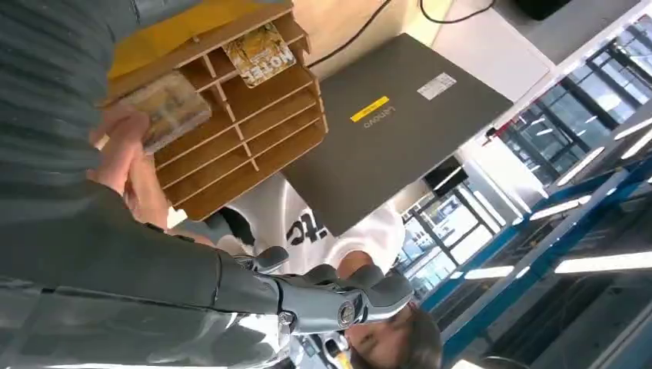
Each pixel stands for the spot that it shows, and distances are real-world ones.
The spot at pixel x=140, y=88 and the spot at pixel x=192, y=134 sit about 72 millimeters from each other.
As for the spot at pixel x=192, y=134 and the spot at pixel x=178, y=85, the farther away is the spot at pixel x=192, y=134.
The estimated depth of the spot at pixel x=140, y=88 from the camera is 268 millimeters.
